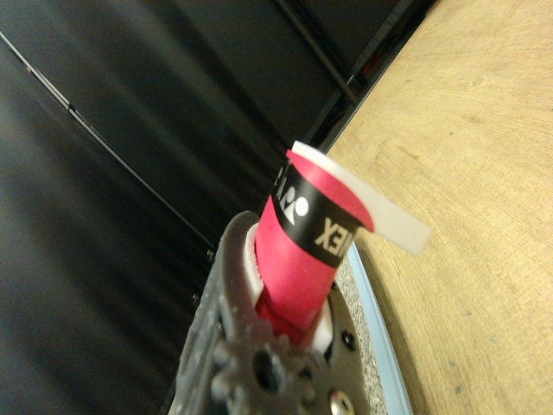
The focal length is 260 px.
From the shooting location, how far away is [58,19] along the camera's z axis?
0.507 meters

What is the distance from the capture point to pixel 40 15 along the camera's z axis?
501 millimetres

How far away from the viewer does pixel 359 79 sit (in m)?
0.588

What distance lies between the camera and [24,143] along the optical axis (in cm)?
55.9

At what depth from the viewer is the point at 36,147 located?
1.860 feet

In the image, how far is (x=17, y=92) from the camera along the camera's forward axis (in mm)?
541

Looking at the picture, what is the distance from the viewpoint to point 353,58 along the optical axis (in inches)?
22.86
